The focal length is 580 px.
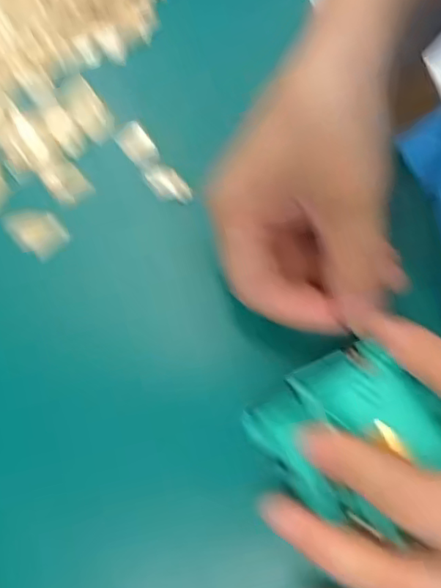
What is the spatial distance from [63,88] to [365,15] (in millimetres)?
167

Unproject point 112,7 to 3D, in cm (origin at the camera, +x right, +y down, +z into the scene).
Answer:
(-6.5, -17.0, 34.1)

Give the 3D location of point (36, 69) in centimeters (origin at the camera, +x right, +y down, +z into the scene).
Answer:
(-10.6, -12.8, 32.4)

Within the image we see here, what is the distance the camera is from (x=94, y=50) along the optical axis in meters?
0.334

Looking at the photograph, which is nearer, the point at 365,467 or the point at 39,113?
the point at 365,467

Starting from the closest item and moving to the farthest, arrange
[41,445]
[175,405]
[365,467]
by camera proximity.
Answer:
[365,467] < [41,445] < [175,405]

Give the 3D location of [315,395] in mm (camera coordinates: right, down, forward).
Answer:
(36, 40, 231)

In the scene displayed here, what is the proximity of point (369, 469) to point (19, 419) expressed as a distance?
0.522 m

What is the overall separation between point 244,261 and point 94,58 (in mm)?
173

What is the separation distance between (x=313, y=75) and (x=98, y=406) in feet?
1.742

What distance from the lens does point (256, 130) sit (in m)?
0.242

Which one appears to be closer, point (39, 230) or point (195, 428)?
point (39, 230)

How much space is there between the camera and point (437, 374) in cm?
22.5

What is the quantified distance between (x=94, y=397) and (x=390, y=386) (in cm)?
50.8

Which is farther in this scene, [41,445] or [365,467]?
[41,445]

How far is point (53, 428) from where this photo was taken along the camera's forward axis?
657mm

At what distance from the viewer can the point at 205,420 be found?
718 millimetres

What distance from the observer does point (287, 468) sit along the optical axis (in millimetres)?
249

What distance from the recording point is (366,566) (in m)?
0.202

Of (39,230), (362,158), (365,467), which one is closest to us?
(365,467)

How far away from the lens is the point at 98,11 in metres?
0.338

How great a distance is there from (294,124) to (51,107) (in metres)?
0.151

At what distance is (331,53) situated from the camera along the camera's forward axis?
0.801 feet
